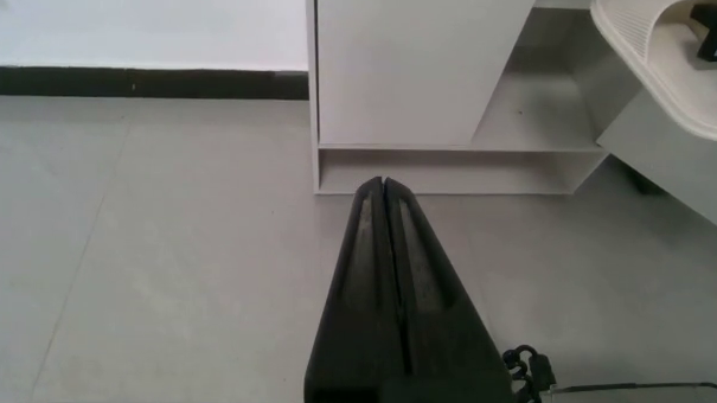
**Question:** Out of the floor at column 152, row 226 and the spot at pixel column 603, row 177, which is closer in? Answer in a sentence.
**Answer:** Checking the floor at column 152, row 226 against the spot at pixel column 603, row 177, the one with less depth is the floor at column 152, row 226.

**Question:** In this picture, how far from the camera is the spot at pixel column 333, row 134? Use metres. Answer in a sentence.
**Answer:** The spot at pixel column 333, row 134 lies at roughly 0.637 m from the camera.

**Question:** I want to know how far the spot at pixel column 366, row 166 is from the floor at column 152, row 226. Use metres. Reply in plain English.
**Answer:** Straight-line distance, the spot at pixel column 366, row 166 to the floor at column 152, row 226: 0.426 m.

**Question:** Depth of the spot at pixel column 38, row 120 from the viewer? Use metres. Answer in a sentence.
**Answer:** From the viewpoint of this photo, the spot at pixel column 38, row 120 is 0.802 m away.

